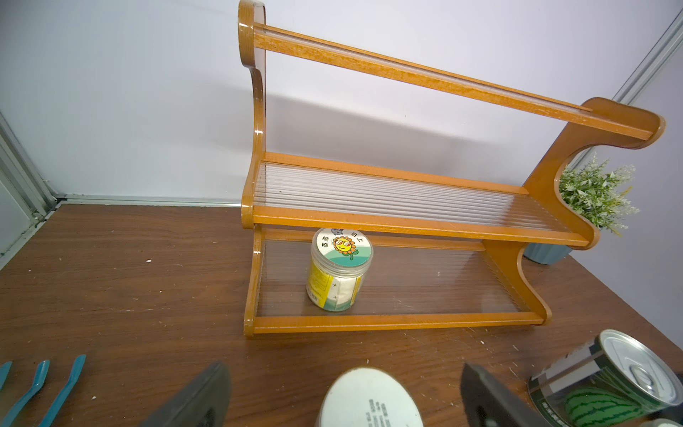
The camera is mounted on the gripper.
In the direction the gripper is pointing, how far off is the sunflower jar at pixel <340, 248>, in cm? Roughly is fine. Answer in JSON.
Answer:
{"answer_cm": 21}
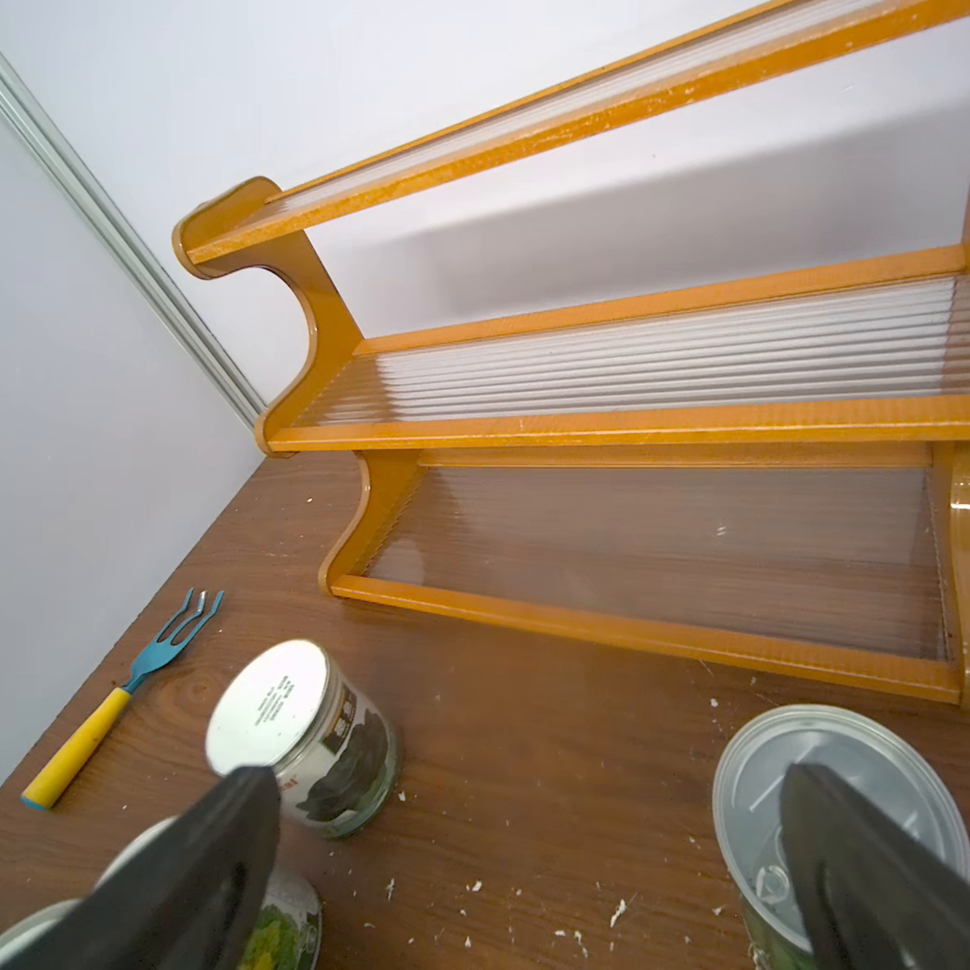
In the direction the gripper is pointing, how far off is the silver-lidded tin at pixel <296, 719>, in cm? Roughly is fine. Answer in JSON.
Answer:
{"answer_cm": 17}
